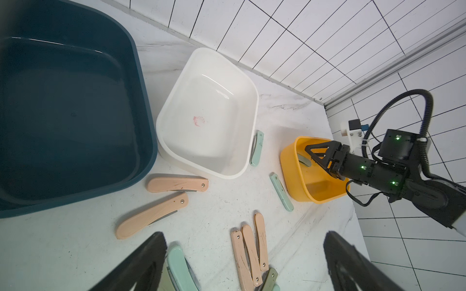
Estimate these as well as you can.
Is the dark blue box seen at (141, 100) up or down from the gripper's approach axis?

Up

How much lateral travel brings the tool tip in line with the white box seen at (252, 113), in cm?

Right 2.5 cm

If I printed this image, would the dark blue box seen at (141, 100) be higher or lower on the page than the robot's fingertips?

Higher

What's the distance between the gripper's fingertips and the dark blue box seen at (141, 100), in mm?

228 mm

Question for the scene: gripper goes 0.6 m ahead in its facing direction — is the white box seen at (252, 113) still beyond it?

Nope

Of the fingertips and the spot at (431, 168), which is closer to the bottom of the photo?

The fingertips

